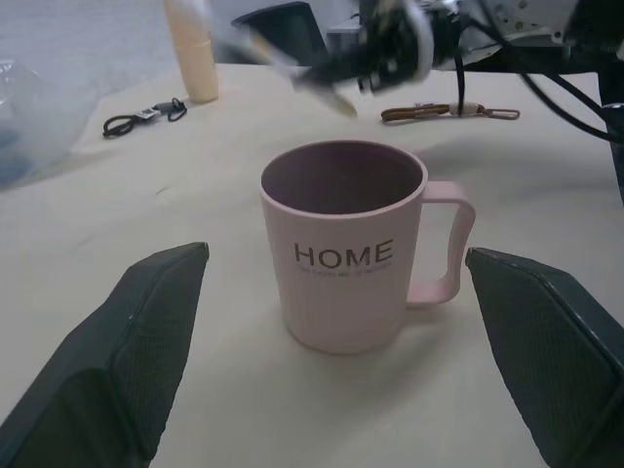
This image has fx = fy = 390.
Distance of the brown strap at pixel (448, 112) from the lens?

484 millimetres

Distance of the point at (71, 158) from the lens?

497 millimetres

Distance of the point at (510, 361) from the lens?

80 millimetres

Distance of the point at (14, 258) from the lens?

318 millimetres

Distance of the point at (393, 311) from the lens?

197 millimetres

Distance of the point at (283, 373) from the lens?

202 millimetres

